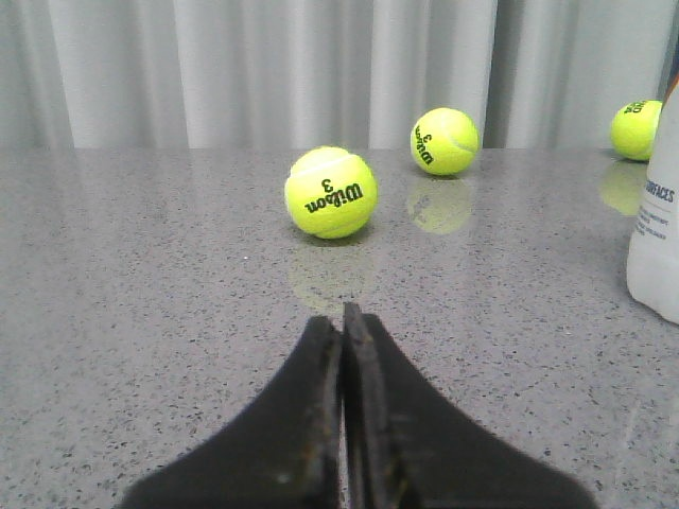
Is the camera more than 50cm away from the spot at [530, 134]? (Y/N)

Y

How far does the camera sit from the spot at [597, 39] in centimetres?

64.2cm

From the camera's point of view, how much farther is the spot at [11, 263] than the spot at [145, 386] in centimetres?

13.1cm

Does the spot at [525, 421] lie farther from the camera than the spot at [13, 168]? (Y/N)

N

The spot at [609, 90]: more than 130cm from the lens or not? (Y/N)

N

